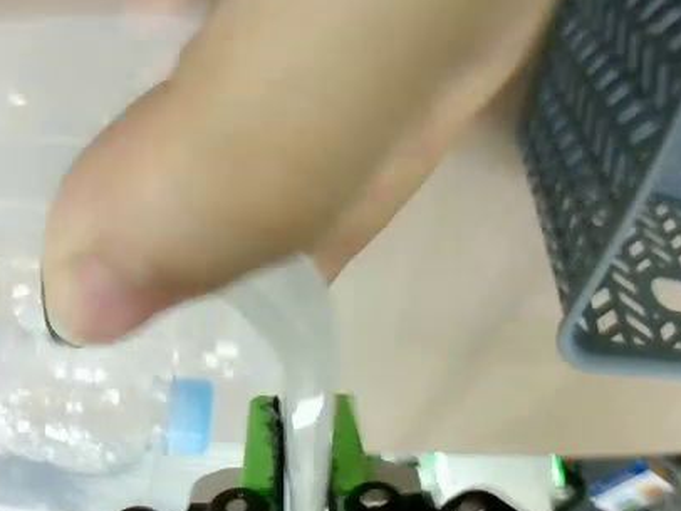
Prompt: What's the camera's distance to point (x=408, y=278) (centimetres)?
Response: 36 centimetres

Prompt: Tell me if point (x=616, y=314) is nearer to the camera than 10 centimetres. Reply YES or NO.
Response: NO

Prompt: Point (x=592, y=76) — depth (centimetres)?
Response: 23 centimetres

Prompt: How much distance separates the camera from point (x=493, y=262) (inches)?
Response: 14 inches

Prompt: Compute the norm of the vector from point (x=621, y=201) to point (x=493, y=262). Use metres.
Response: 0.16 metres

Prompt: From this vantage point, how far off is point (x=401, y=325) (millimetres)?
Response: 389 millimetres

